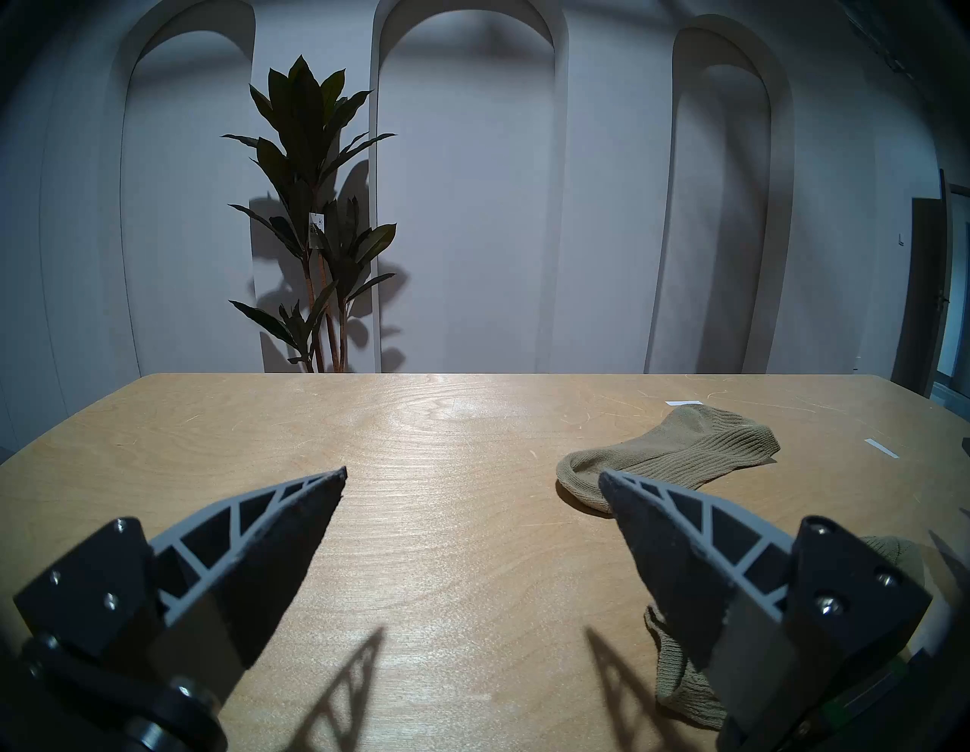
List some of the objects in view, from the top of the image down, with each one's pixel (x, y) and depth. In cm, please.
1. green potted plant: [309, 117]; 106.1 cm
2. beige ribbed sock: [694, 445]; 29.6 cm
3. beige ribbed sock: [681, 688]; 10.2 cm

